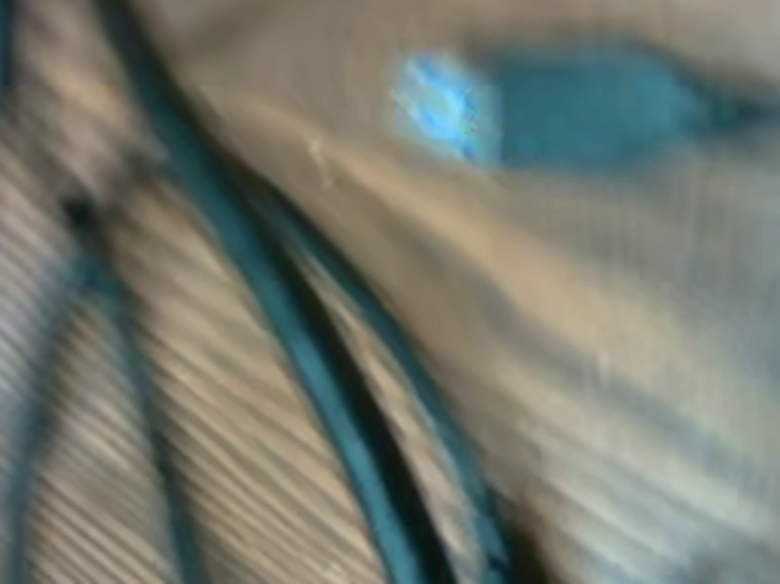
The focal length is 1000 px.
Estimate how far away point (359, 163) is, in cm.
14.8
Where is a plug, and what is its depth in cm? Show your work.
Pixel: (579, 105)
Edge pixels: (565, 41), (565, 172)
Size in pixels = 172 - 41 = 131 px
Actual size ≈ 1.7 cm
Depth = focal length * actual size / size in pixels = 1000 * 1.7 / 131 = 13.0 cm
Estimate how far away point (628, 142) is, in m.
0.127
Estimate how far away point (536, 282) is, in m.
0.137
